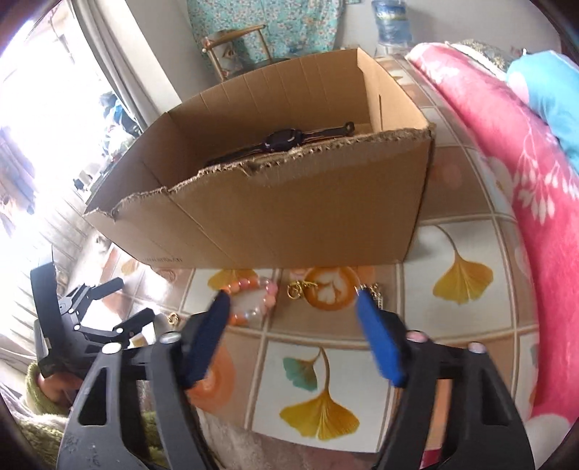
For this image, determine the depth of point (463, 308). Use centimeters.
11.6
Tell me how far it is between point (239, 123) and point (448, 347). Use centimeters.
33.4
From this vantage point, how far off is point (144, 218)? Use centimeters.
13.3
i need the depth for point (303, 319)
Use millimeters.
153
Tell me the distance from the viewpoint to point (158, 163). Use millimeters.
260
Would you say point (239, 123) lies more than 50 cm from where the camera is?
No.
